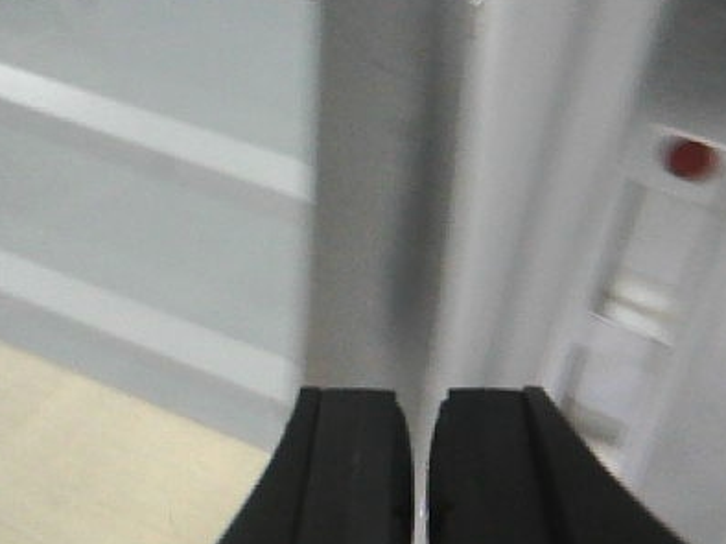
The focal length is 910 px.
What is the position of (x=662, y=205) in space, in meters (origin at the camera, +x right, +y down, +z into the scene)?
(0.064, -0.014, 0.193)

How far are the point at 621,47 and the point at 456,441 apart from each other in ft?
0.361

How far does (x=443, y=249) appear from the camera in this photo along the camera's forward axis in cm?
22.8

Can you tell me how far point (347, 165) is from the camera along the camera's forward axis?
22.1 centimetres

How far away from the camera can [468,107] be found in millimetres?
200

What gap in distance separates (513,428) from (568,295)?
124 millimetres

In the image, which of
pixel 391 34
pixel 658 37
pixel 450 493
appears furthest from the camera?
pixel 391 34

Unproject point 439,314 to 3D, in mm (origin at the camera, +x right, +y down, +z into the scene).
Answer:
(20, 11, 240)

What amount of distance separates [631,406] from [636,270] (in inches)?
1.45

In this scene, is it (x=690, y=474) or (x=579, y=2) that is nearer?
(x=579, y=2)

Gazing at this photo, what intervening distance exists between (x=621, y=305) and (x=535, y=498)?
5.17 inches

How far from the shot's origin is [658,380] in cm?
21.3

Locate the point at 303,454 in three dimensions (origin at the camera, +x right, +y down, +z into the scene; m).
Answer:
(-0.006, 0.019, 0.100)

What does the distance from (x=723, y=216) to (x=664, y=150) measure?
0.059 feet

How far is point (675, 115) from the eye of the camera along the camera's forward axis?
0.589ft

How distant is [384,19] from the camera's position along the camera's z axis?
7.70 inches

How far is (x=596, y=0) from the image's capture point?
7.03 inches

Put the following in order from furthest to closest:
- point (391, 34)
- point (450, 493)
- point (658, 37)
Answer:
point (391, 34) → point (658, 37) → point (450, 493)

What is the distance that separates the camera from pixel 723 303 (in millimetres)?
195

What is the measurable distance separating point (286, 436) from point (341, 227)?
13.3cm

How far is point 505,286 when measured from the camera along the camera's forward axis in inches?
9.08

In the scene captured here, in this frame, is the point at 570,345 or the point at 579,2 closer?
the point at 579,2

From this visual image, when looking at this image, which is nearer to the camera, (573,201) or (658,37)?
(658,37)
